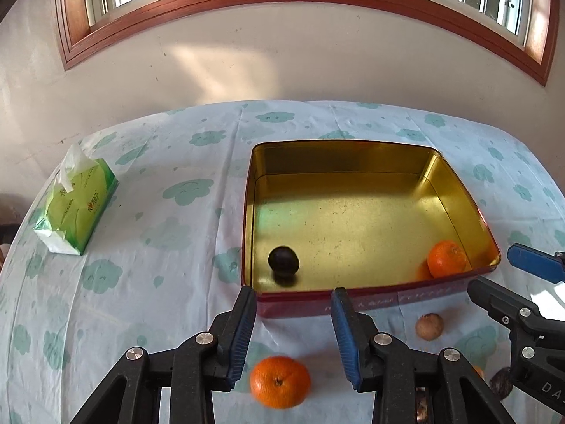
**how wide would u say the dark wrinkled fruit near (283, 261) is
Answer in a sentence.**
The physical width of the dark wrinkled fruit near (283, 261) comes out to 2.3 cm.

